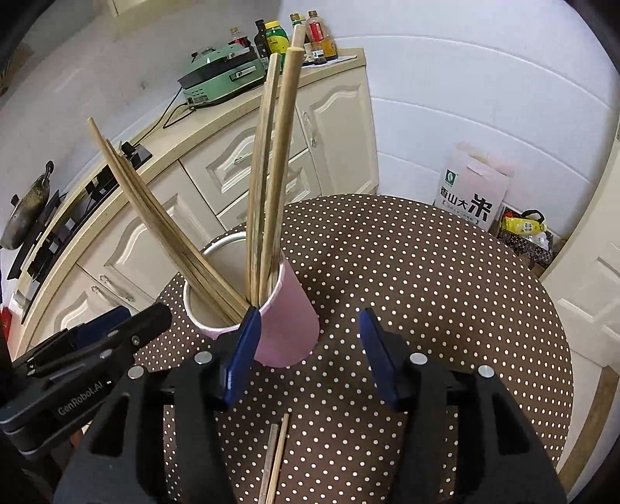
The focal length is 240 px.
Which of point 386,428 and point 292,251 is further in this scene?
point 292,251

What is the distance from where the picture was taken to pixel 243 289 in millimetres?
201

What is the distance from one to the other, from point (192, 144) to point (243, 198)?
24.5cm

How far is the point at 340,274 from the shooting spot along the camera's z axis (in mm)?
260

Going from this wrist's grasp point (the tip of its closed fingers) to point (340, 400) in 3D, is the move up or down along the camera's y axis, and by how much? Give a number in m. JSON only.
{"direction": "down", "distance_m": 0.092}

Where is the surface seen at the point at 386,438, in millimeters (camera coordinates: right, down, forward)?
(65, 155, 149)

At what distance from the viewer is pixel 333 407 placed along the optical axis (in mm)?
179

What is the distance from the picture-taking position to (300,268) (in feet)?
0.916

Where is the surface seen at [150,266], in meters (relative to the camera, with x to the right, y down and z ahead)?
(-0.458, 0.037, 0.579)

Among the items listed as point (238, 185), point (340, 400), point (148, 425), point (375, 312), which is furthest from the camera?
point (238, 185)

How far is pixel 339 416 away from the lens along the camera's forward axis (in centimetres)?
17.2

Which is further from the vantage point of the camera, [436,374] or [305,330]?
[305,330]

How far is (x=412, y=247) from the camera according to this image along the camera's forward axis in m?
0.256

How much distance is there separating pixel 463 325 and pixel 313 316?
146 mm

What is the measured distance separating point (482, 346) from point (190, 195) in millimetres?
680

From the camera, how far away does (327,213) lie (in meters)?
0.321

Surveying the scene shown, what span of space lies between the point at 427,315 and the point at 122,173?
0.282 meters

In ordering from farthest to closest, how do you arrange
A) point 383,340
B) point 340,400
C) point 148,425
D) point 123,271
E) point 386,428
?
point 123,271 → point 340,400 → point 386,428 → point 383,340 → point 148,425

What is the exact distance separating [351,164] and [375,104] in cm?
29.6

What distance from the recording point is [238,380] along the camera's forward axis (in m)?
0.073

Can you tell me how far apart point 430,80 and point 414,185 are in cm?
52.0

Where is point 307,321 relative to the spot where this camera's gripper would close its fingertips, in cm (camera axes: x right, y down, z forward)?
(-0.3, 1.9, 6.3)

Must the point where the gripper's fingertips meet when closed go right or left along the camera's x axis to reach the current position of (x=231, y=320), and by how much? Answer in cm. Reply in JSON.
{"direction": "left", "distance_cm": 6.2}

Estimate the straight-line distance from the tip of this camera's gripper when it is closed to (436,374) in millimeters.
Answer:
78

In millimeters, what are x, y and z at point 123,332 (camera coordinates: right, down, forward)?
(-96, 40, 91)

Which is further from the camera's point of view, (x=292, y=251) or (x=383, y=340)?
(x=292, y=251)

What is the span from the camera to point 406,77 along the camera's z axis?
65.7 cm
